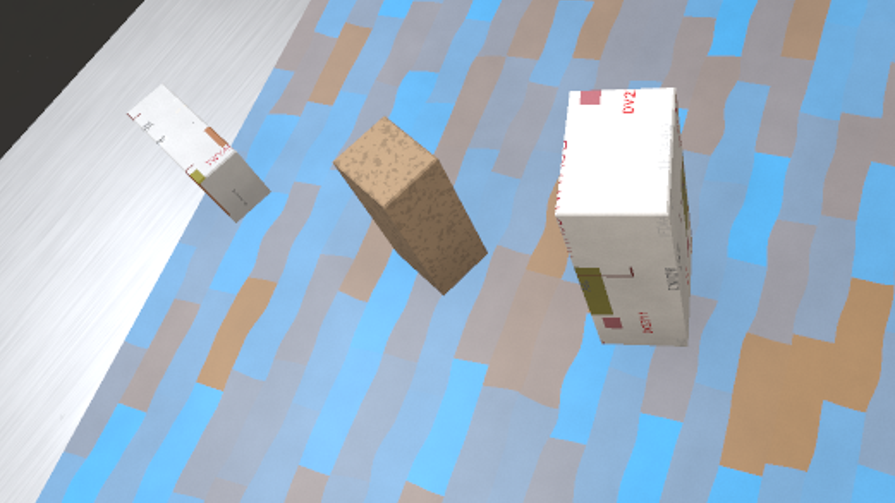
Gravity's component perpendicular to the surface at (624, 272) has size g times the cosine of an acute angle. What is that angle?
90°.

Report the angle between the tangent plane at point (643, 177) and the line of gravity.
90°.

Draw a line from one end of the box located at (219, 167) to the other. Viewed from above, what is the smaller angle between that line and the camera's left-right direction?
48°.

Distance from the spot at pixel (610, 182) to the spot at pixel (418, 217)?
10 centimeters.

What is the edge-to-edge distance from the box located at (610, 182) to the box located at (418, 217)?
6 centimeters.

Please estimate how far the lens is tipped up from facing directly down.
33°.

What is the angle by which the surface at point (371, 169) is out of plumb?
90°.

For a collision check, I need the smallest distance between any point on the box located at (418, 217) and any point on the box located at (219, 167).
8 centimeters.

